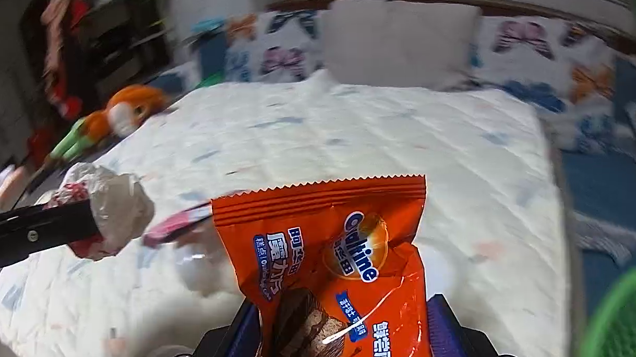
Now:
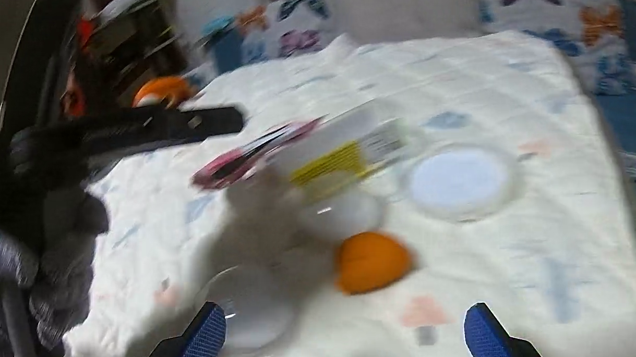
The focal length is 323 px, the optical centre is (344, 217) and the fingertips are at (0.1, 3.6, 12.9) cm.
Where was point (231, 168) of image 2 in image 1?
[179, 233]
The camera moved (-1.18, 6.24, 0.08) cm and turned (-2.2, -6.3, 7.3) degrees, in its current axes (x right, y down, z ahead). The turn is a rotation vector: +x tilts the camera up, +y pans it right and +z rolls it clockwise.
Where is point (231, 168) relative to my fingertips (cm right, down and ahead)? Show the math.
Match in image 1: (179, 233)
Lens distortion: too large to triangulate
Depth by eye ≈ 24.1 cm
Right of the camera ≈ -8.9 cm
Down from the camera ≈ -3.9 cm
Offset = (right, down, depth) - fingertips = (-8.9, -3.9, 24.1) - (0.1, 3.6, 12.9) = (-9.0, -7.5, 11.2) cm
Between the fingers? no
